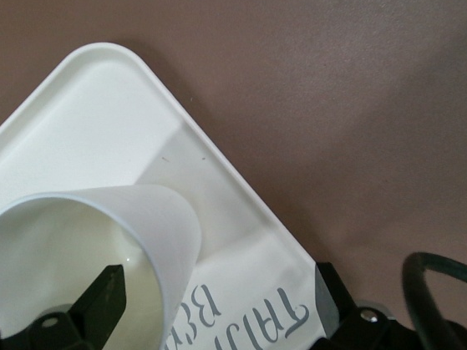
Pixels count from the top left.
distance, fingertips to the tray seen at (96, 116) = 11 cm.
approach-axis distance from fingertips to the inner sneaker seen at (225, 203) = Not found.
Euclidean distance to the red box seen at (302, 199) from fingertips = Not in frame.
